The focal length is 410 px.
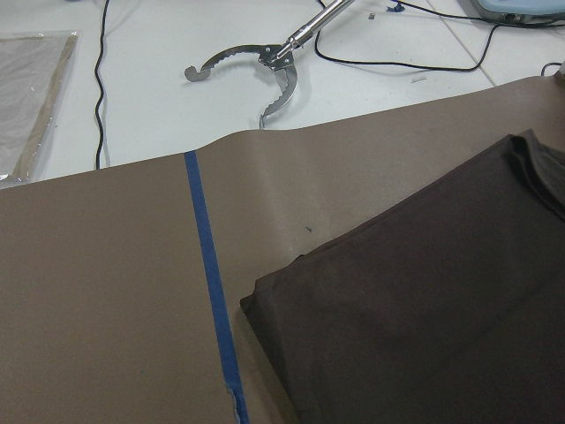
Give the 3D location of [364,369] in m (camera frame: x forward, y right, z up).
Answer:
(0.263, 0.052, -0.099)

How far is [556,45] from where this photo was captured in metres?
0.60

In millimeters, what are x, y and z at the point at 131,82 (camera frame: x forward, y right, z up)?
(567, -210, 182)

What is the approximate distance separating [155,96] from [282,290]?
15.04 inches

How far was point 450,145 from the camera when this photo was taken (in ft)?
1.19

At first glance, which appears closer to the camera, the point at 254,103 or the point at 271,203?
the point at 271,203

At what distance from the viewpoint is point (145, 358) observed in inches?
10.64

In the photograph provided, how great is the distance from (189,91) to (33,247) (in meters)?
0.32

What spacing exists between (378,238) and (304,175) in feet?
0.27

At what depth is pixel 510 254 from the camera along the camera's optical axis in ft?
1.01

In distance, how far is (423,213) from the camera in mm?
324

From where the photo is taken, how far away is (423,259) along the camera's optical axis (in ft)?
1.00

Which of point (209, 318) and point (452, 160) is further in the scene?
point (452, 160)

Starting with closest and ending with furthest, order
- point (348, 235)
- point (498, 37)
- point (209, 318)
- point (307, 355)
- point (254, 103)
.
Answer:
point (307, 355)
point (209, 318)
point (348, 235)
point (254, 103)
point (498, 37)

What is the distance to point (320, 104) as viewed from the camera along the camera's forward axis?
54.1cm

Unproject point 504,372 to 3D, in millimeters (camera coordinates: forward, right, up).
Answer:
(262, 142, -101)

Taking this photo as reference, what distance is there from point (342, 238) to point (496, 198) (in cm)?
13.2

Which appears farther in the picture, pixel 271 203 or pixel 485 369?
pixel 271 203

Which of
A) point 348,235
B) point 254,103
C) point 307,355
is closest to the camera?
point 307,355

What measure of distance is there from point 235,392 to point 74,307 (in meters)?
0.13

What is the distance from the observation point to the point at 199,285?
29.6 centimetres

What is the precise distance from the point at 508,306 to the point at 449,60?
42.1 cm

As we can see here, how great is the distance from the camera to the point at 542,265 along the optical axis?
0.30 m
